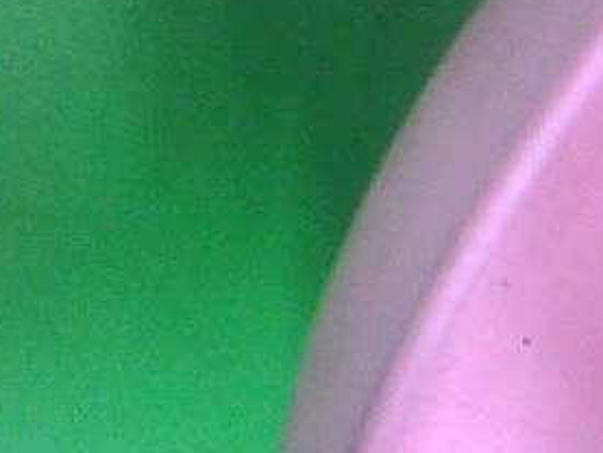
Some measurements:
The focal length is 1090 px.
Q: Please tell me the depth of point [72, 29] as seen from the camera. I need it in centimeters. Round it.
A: 16 centimeters.
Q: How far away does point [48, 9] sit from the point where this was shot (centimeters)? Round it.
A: 16 centimeters.
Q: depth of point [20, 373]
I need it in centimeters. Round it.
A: 17 centimeters.
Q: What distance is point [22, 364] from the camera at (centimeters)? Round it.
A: 17 centimeters.
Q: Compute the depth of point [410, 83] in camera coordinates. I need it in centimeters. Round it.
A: 18 centimeters.
